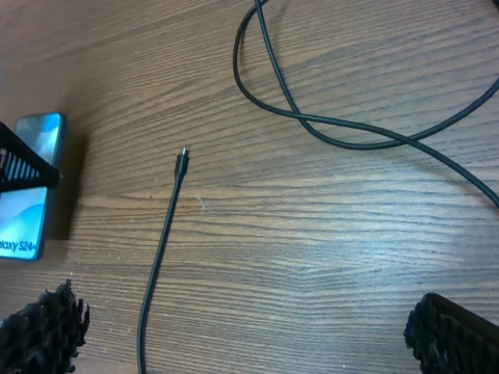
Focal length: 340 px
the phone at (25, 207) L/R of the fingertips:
Left.
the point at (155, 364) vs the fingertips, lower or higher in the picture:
Lower.
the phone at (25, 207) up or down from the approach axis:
Down.
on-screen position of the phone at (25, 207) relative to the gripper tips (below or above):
Above.
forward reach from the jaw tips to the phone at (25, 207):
229 mm.
